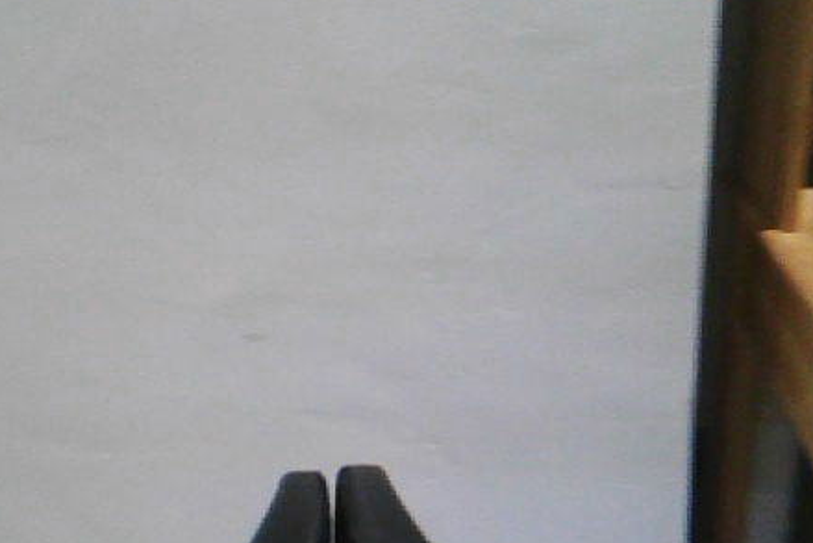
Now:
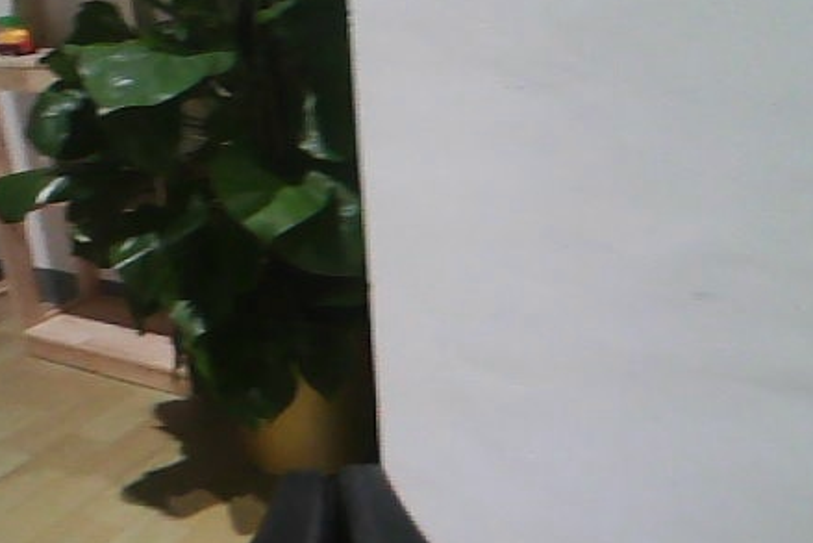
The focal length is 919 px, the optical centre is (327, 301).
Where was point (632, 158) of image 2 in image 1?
[162, 206]
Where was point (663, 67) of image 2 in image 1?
[172, 111]
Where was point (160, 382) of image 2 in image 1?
out of view
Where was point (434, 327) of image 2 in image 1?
out of view
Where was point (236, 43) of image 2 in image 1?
out of view
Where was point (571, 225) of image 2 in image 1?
[117, 280]
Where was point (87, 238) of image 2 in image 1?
out of view
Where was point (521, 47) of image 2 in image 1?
[27, 96]
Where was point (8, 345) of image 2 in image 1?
out of view
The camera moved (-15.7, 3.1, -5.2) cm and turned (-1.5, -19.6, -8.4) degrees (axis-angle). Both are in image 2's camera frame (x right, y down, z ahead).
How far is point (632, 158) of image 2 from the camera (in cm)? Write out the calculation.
Same point in image 1: (162, 206)
Lens distortion: small
Without the rotation = (162, 206) rotated by (1.5, 19.6, 8.4) degrees = (496, 182)
Shift in x = 496 - 632 = -136 px
Pixels from centre = 496 - 327 = 169 px
Depth = (focal length * move right - pixels from centre * move ahead) / shift = (919 * (-15.7) - 169 * (-5.2)) / (-136) = (-14428.3 - (-878.8)) / (-136) = -13549.5 / (-136) = 99.6 cm
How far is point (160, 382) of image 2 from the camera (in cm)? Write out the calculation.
Same point in image 1: out of view, so can't triangulate
Depth ~ 226.4 cm
